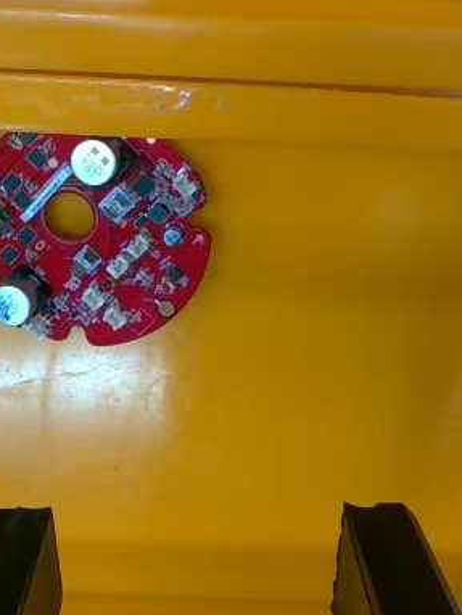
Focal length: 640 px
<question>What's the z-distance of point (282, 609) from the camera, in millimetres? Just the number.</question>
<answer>355</answer>
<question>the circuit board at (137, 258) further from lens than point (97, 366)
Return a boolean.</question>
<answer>false</answer>
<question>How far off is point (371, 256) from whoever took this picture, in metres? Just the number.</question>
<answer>0.251</answer>
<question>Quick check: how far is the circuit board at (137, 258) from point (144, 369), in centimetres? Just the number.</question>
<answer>6.3</answer>
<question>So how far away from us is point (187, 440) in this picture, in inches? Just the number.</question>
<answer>11.7</answer>
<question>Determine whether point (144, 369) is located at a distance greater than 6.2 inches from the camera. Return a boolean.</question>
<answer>true</answer>
